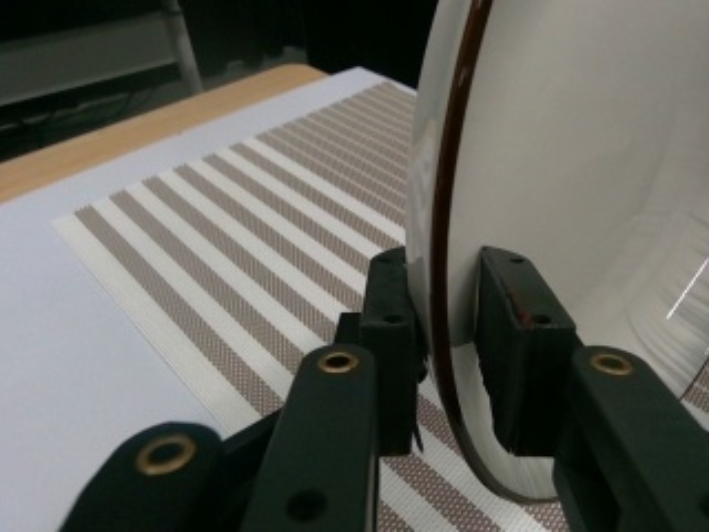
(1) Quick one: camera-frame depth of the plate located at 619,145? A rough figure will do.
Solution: Around 14 centimetres.
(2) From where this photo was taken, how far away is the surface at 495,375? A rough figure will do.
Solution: Around 8 centimetres.
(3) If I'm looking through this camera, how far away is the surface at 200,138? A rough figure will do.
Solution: Around 38 centimetres.
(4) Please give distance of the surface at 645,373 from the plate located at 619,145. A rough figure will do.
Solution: Around 10 centimetres.
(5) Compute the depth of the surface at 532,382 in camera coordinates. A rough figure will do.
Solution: Around 7 centimetres.
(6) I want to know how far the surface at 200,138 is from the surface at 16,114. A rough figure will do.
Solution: Around 149 centimetres.
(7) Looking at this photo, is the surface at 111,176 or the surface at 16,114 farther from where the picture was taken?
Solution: The surface at 16,114.
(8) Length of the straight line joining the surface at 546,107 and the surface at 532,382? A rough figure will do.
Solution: Around 6 centimetres.
